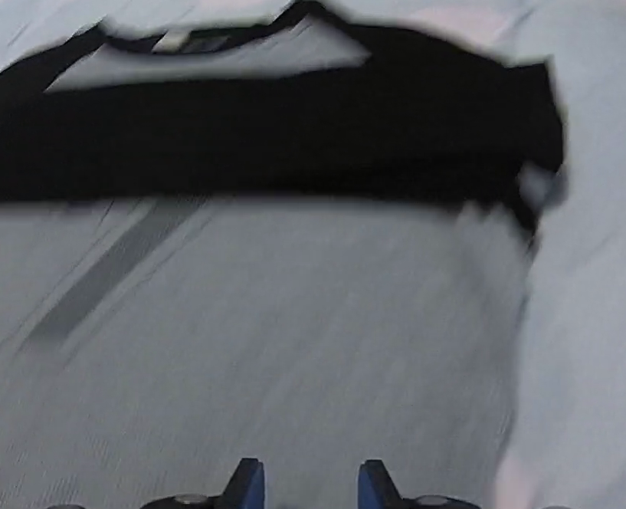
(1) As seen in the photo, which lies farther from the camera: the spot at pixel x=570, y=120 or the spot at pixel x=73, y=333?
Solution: spot at pixel x=570, y=120
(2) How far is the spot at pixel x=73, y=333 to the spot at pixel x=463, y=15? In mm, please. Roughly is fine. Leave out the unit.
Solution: 306
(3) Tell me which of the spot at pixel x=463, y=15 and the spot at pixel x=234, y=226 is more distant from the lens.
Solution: spot at pixel x=463, y=15
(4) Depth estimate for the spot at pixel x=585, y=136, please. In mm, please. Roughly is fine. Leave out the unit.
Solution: 269
